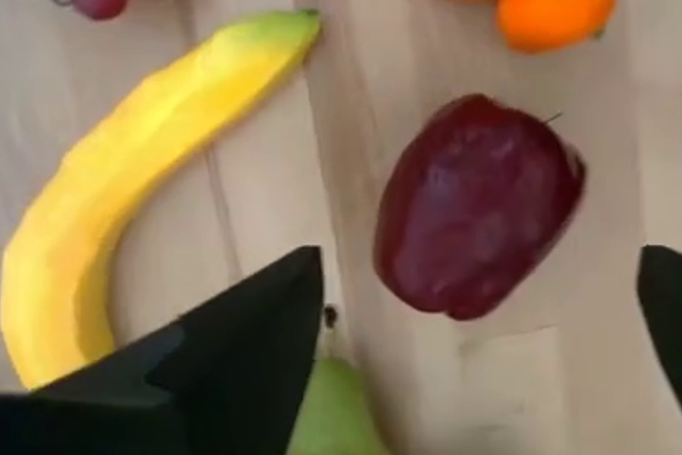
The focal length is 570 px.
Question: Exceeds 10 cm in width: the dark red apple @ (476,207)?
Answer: nope

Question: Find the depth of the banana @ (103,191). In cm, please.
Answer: approximately 20.7 cm

